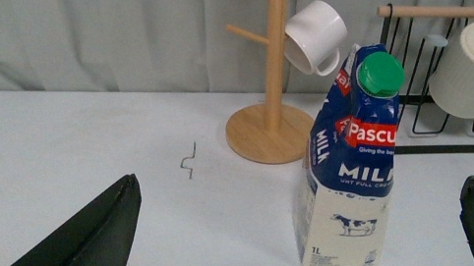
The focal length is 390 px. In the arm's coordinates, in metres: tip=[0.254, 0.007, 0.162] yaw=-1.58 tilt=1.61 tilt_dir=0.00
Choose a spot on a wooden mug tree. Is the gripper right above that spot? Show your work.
Wooden mug tree: at (267, 132)
Where the gripper would land: below the picture
Offset right in the picture ~ 0.013 m
Offset up in the picture ~ 0.362 m
Picture right, in the arm's axes = (cos(yaw), sin(yaw)) = (cos(-1.58), sin(-1.58)) = (-0.009, -1.000)
Picture up, in the arm's axes = (-sin(yaw), cos(yaw)) = (1.000, -0.009)
Move = offset right * picture right + offset up * picture up = 0.013 * (-0.009, -1.000) + 0.362 * (1.000, -0.009) = (0.362, -0.016) m
Goal = tip + move = (0.254, 0.007) + (0.362, -0.016) = (0.616, -0.009) m
Distance to move = sqrt(0.362**2 + (-0.016)**2) = 0.362 m
Lined up (within 0.02 m)? 0.362 >= 0.02, so no
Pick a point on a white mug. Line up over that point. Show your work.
White mug: at (315, 31)
Where the gripper would land: below the picture
Offset right in the picture ~ 0.062 m
Offset up in the picture ~ 0.367 m
Picture right, in the arm's axes = (cos(yaw), sin(yaw)) = (cos(-1.58), sin(-1.58)) = (-0.009, -1.000)
Picture up, in the arm's axes = (-sin(yaw), cos(yaw)) = (1.000, -0.009)
Move = offset right * picture right + offset up * picture up = 0.062 * (-0.009, -1.000) + 0.367 * (1.000, -0.009) = (0.366, -0.065) m
Goal = tip + move = (0.254, 0.007) + (0.366, -0.065) = (0.620, -0.058) m
Distance to move = sqrt(0.366**2 + (-0.065)**2) = 0.372 m
Lined up already (within 0.02 m)? 0.372 >= 0.02, so no
